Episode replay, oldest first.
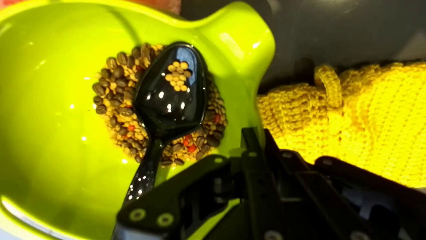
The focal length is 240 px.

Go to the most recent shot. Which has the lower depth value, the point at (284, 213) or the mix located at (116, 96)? The point at (284, 213) is in front.
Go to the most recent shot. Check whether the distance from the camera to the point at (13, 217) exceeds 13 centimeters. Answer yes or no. yes
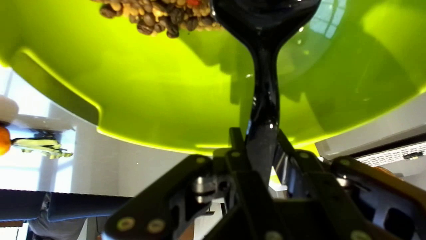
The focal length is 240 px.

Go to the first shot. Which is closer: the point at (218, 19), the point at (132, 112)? Pretty sure it's the point at (218, 19).
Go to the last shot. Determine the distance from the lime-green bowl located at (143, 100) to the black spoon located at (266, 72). That's roughly 9.2 centimeters.
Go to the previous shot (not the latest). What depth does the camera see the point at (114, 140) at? About 22.7 centimeters from the camera.
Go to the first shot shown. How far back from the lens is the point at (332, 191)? 9.2 centimeters, roughly.
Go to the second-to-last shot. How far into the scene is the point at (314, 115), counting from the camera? It's roughly 24.3 centimeters from the lens.
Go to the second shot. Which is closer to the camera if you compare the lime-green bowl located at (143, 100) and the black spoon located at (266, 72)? The black spoon is closest.
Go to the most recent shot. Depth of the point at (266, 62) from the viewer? Estimated at 13.0 centimeters.
